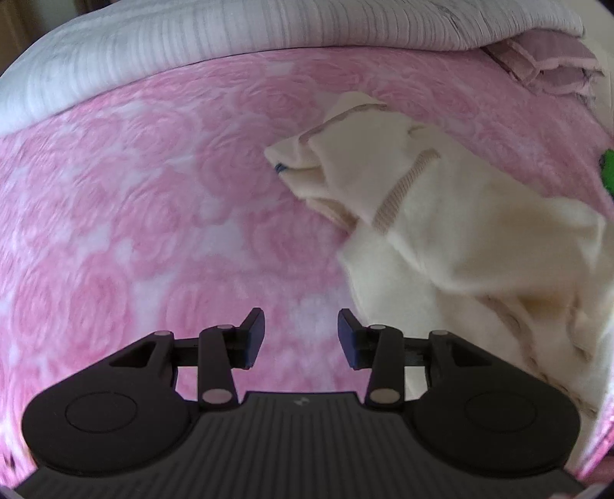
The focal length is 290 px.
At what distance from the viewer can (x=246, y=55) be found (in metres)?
0.444

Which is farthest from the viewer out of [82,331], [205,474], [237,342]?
[82,331]

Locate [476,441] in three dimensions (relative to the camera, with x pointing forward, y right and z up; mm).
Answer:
(40, 37, -41)

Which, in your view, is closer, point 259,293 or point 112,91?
point 259,293

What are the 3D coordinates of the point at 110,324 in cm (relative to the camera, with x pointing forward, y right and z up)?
(22.4, -18.3, -7.6)

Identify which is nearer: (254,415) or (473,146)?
(254,415)

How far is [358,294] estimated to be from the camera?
0.728ft

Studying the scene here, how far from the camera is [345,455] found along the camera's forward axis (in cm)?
4.3

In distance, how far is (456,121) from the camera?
371mm

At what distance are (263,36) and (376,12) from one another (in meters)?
0.233

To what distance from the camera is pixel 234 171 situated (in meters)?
0.313

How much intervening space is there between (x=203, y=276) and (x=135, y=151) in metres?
0.229

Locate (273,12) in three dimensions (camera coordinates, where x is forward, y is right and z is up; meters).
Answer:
(0.390, -0.047, 0.427)

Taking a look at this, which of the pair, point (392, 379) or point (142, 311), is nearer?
point (392, 379)

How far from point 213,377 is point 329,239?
0.676 ft

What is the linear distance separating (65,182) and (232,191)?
28.6 cm

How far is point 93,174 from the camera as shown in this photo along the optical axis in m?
0.321

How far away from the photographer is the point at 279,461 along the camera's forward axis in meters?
0.042

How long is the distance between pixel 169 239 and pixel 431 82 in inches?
19.79

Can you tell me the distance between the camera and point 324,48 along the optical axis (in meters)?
0.461

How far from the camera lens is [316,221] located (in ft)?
0.904

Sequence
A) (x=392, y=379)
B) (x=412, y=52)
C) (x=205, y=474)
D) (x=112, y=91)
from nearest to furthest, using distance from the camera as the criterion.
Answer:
(x=205, y=474) < (x=392, y=379) < (x=112, y=91) < (x=412, y=52)

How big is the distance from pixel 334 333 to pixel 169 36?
55.0 cm
